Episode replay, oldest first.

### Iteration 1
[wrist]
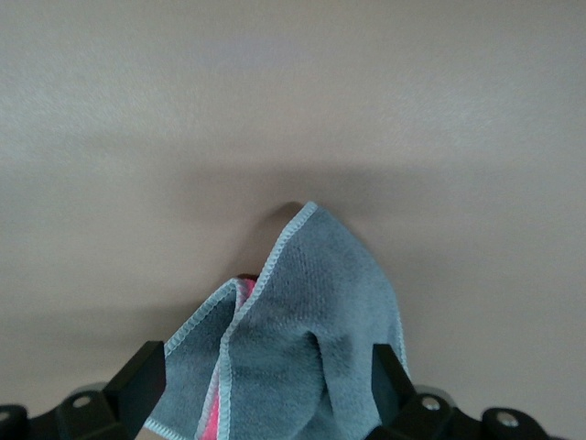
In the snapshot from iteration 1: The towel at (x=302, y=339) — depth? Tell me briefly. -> 17 cm from the camera.
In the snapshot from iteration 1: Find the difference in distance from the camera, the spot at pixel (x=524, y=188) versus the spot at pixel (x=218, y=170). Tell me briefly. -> About 4 cm.

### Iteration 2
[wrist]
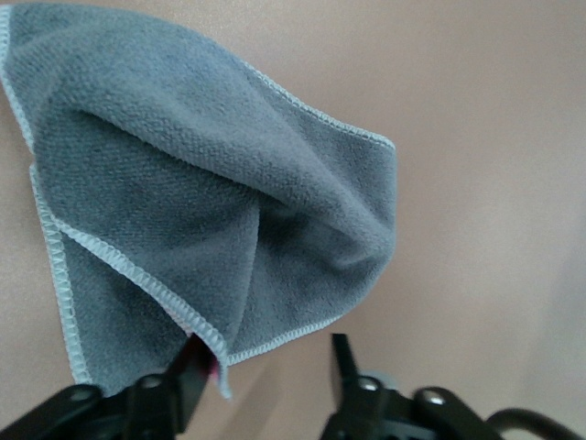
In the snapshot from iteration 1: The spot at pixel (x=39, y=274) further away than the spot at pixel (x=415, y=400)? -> yes
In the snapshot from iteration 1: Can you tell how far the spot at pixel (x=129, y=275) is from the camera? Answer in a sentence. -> I'd estimate 19 cm.
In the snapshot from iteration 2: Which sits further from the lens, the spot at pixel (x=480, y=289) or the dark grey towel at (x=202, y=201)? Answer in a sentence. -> The spot at pixel (x=480, y=289) lies farther out.
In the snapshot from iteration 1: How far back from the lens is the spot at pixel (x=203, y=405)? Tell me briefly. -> About 21 cm.
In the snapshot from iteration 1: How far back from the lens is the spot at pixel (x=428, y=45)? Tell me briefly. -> Roughly 19 cm.
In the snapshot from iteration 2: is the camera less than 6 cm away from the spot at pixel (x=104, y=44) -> no
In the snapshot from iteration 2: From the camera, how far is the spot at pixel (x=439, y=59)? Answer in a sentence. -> Its depth is about 25 cm.
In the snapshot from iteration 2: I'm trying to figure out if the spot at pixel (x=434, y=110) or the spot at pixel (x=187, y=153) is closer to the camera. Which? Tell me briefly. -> Should be the spot at pixel (x=187, y=153).
